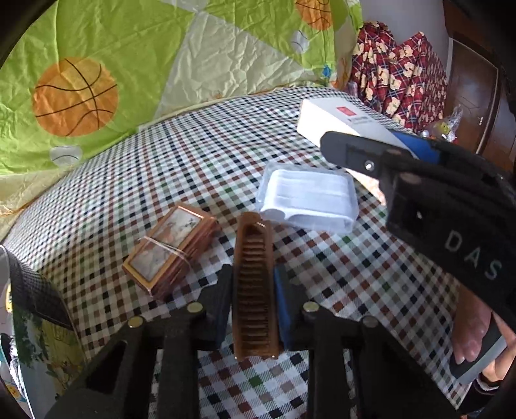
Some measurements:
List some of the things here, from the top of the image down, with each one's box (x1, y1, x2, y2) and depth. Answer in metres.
white cardboard box: [297, 97, 409, 150]; 0.101 m
clear plastic container: [256, 163, 359, 235]; 0.143 m
brown rectangular box: [122, 204, 218, 299]; 0.122 m

